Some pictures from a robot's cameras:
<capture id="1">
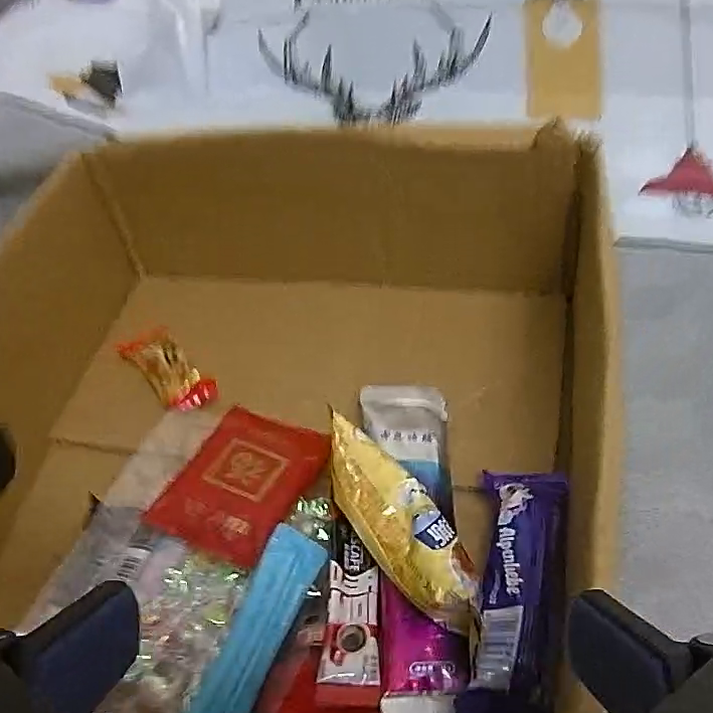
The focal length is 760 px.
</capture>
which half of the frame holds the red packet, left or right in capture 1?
left
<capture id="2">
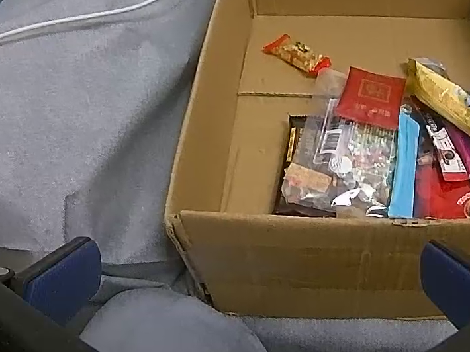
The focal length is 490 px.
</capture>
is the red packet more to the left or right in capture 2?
right
